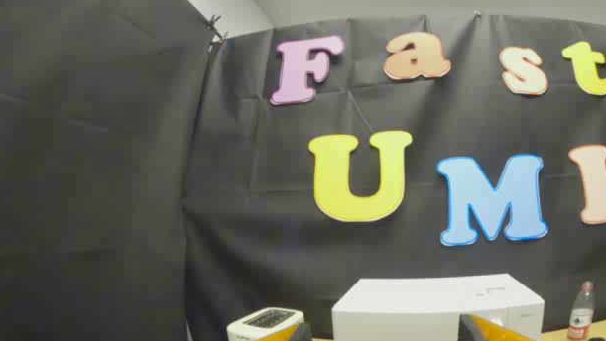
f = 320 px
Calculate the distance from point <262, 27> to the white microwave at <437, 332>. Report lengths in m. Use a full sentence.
The Euclidean distance from point <262, 27> to the white microwave at <437, 332> measures 3.049 metres.

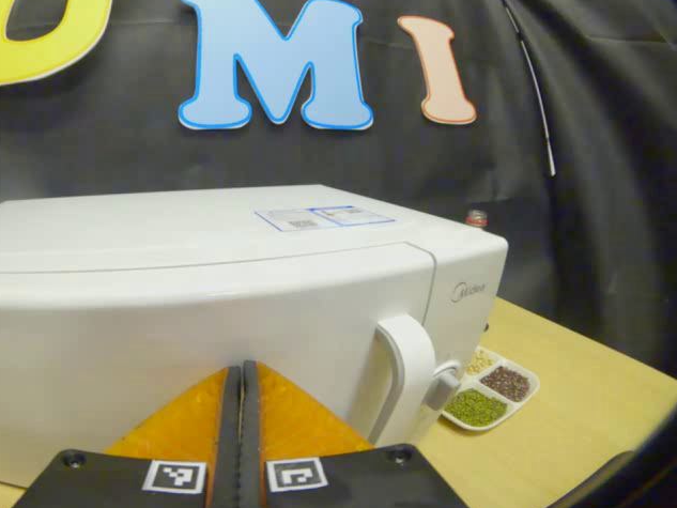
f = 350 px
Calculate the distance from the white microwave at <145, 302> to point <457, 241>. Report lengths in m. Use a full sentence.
The Euclidean distance from the white microwave at <145, 302> to point <457, 241> measures 0.181 metres.

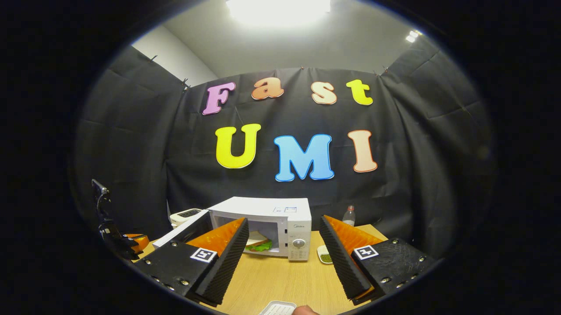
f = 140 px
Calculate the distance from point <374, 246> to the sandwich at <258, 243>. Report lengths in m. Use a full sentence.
The Euclidean distance from point <374, 246> to the sandwich at <258, 243> measures 0.544 metres.

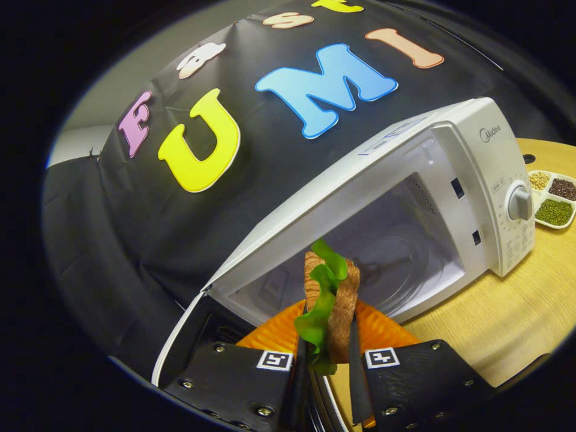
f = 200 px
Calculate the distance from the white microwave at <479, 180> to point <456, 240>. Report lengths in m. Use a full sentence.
The Euclidean distance from the white microwave at <479, 180> to point <456, 240> measures 0.085 metres.

